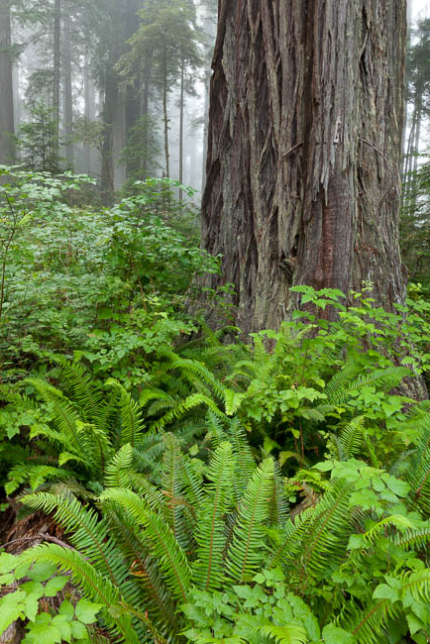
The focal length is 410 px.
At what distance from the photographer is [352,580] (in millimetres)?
1609

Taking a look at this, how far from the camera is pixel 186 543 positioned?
6.21 ft

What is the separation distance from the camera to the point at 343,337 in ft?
8.89

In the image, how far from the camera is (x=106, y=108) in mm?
20802

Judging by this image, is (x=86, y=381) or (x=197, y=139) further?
(x=197, y=139)

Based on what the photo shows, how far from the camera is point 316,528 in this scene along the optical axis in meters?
1.71

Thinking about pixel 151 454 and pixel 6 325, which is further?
pixel 6 325

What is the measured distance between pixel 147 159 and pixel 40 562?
1659 centimetres

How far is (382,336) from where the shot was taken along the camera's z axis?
3049 millimetres

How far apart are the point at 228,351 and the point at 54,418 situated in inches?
57.5

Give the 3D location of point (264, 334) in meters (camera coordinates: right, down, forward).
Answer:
(0.33, 0.09, 2.83)

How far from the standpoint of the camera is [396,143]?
13.0 ft

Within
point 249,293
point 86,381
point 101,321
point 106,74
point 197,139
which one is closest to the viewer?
point 86,381

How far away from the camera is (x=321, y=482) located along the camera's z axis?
79.3 inches

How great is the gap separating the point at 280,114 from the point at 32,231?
2.58 m

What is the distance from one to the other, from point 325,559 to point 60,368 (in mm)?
2130

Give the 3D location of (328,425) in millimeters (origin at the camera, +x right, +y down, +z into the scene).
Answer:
(708, 651, 2590)

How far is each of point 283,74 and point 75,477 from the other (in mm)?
3918

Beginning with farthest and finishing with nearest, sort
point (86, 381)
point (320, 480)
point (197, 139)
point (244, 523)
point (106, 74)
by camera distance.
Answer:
point (197, 139)
point (106, 74)
point (86, 381)
point (320, 480)
point (244, 523)

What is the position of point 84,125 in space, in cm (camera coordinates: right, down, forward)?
(-434, -653, 1356)

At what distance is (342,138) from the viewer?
362 centimetres

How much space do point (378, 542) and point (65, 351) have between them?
260 centimetres

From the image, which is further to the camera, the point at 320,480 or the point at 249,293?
the point at 249,293
